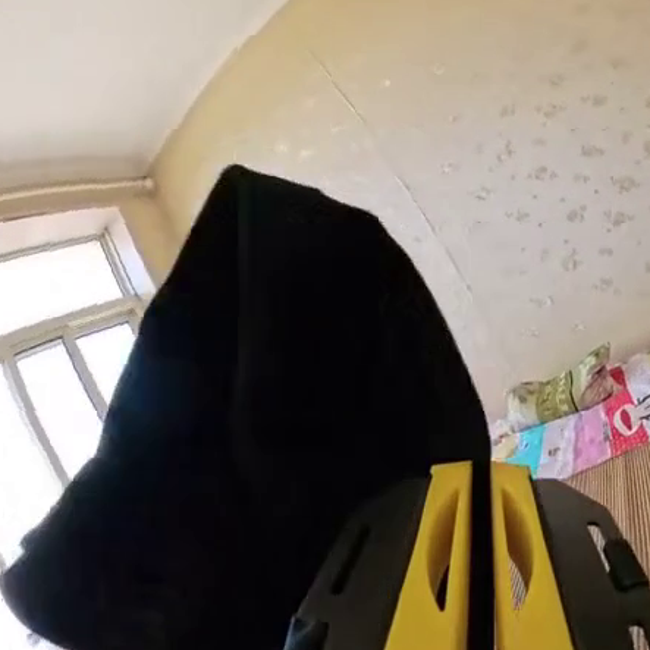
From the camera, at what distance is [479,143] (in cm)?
143.1

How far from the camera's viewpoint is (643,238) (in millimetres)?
1139

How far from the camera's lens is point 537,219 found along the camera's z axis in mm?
1350

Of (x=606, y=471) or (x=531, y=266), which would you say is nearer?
(x=606, y=471)

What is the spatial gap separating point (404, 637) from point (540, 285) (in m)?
1.531

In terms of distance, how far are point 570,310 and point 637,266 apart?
29.4 centimetres

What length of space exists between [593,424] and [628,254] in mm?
655

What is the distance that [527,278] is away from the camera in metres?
1.399

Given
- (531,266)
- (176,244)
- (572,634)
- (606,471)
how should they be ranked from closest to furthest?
(572,634)
(606,471)
(531,266)
(176,244)

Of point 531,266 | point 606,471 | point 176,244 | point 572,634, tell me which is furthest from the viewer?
point 176,244

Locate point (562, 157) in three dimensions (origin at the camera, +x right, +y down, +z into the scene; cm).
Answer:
(74.7, -64.2, 126.9)

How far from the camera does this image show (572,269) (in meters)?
1.298

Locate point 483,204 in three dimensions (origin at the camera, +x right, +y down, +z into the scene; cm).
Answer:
(53.9, -46.7, 145.7)

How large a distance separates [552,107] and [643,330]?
0.867 meters

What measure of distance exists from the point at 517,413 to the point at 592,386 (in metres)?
0.277

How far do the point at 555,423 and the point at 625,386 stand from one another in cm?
26.2

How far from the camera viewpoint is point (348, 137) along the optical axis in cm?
172.0

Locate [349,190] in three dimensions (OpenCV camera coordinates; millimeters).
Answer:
(77, -562, 1756)

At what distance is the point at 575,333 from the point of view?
1317 millimetres

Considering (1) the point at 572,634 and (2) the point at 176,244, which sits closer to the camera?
(1) the point at 572,634

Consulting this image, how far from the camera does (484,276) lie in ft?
4.895

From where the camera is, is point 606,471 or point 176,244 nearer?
point 606,471

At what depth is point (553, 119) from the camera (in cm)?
126.8
